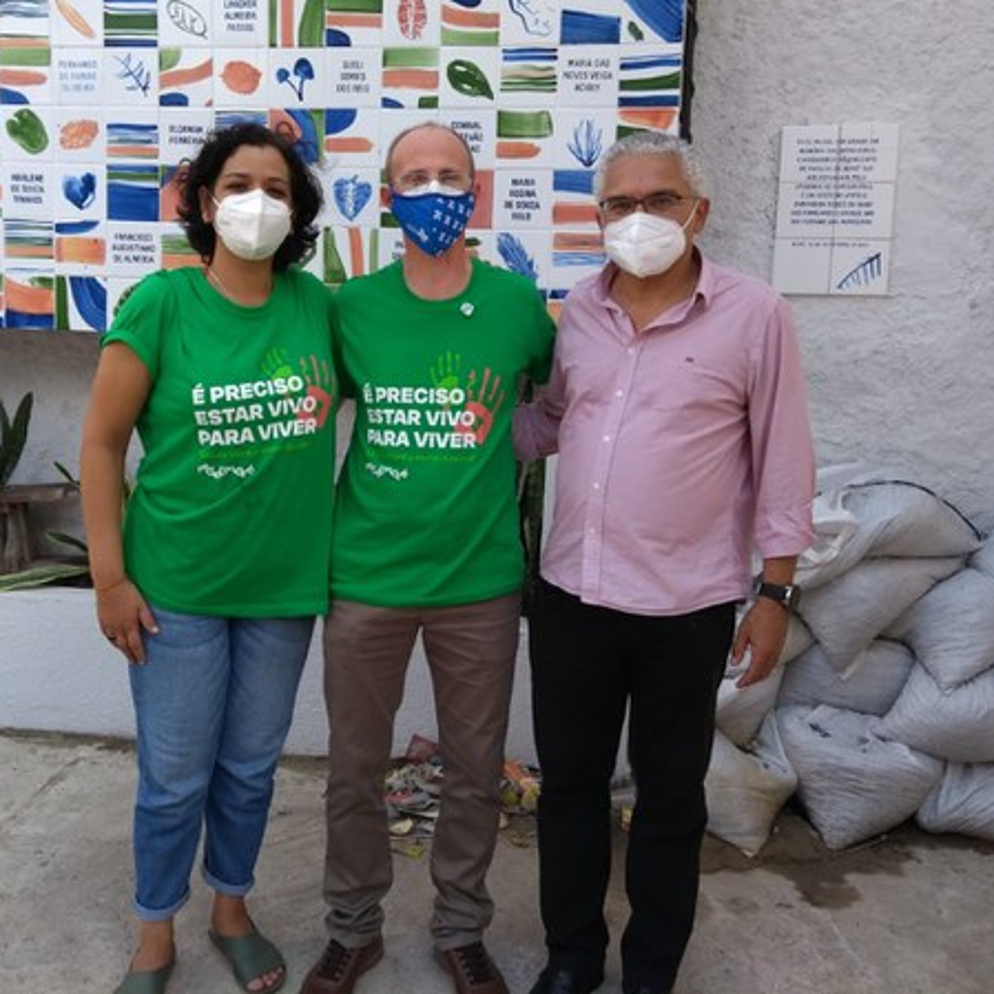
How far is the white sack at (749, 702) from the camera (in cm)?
331.4
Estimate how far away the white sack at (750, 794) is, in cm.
325.2
